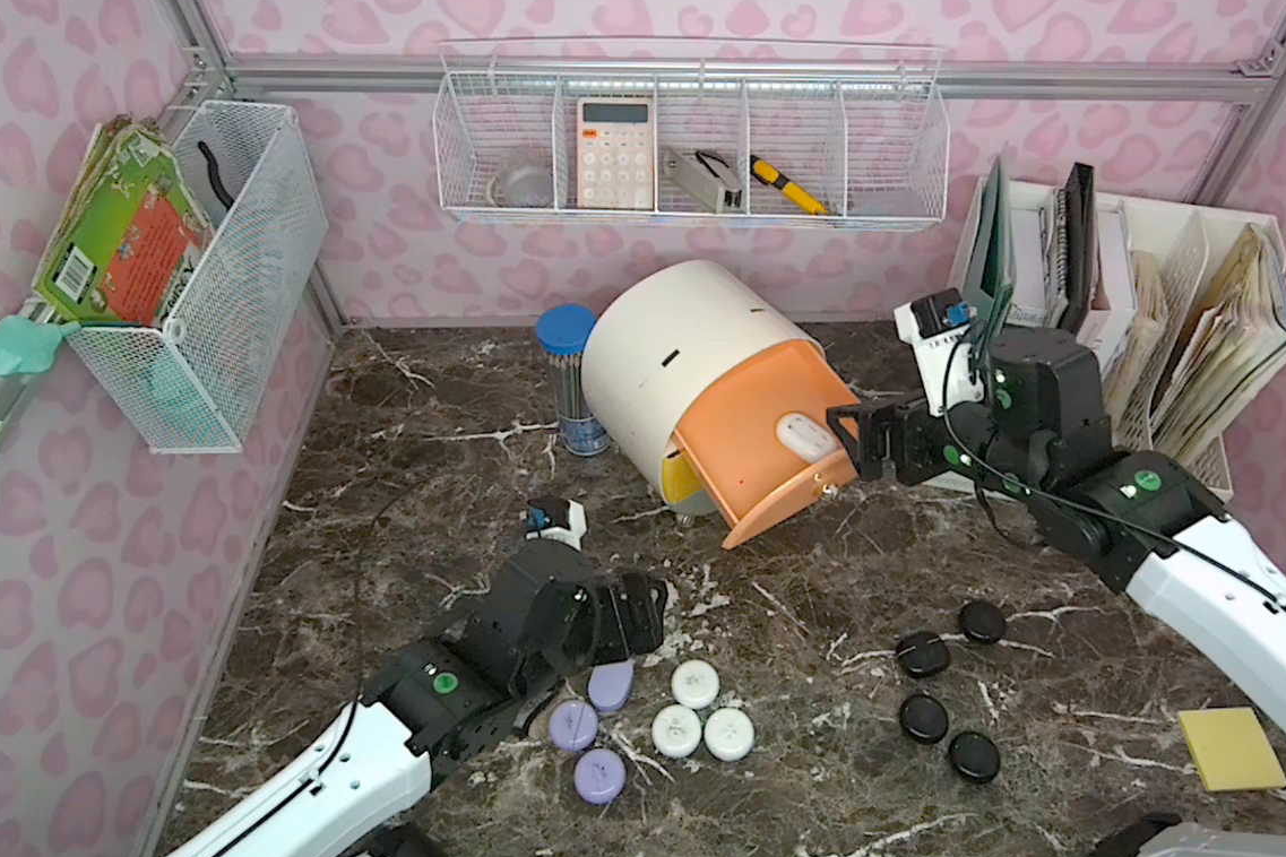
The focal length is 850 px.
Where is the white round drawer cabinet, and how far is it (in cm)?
(658, 336), 93.1 cm
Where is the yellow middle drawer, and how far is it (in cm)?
(679, 479), 88.1 cm
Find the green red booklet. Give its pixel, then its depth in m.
(131, 230), 0.746 m
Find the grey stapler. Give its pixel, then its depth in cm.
(715, 193), 91.2 cm
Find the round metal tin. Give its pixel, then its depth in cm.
(519, 184), 95.9 cm
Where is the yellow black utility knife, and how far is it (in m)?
(768, 174), 1.004 m
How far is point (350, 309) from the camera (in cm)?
126.8
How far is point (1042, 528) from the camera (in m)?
0.57
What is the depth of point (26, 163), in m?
0.72
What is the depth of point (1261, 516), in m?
1.04
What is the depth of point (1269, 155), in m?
1.01
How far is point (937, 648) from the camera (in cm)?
89.8
